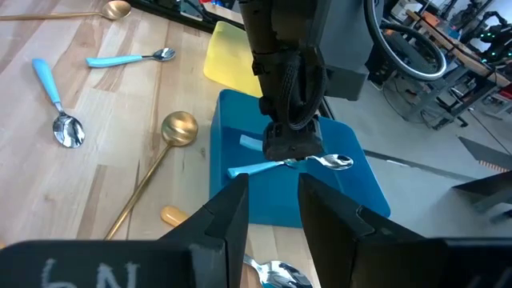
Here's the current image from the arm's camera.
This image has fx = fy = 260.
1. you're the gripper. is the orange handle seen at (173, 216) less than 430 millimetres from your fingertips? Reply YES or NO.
YES
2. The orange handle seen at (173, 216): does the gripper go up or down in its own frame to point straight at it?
down
